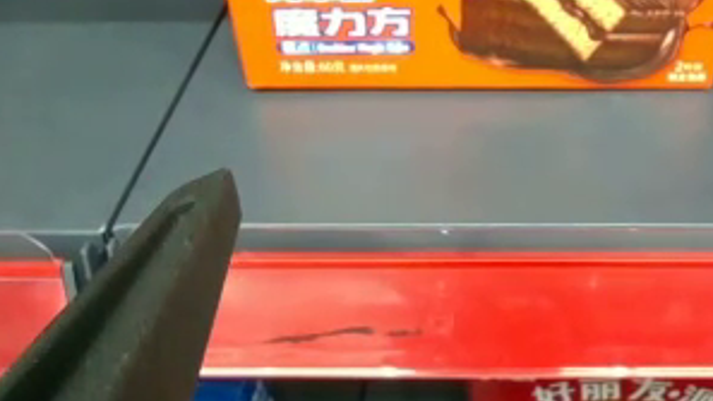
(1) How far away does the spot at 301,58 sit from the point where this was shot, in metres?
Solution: Depth: 0.31 metres.
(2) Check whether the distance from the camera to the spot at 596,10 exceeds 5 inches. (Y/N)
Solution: Y
